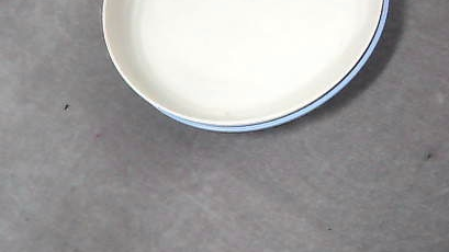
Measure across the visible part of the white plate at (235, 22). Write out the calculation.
True size ~ 20.0 cm
Edges: (103, 25), (378, 25)
Apparent size = 378 - 103 = 275 px
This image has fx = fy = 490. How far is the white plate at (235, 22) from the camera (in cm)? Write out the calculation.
Depth = focal length * true size / apparent size = 490 * 20.0 / 275 = 35.6 cm
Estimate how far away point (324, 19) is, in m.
0.36
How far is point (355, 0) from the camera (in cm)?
35.4
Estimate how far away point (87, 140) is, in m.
0.40
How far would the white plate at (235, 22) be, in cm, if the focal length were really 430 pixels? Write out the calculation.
Depth = focal length * true size / apparent size = 430 * 20.0 / 275 = 31.3 cm
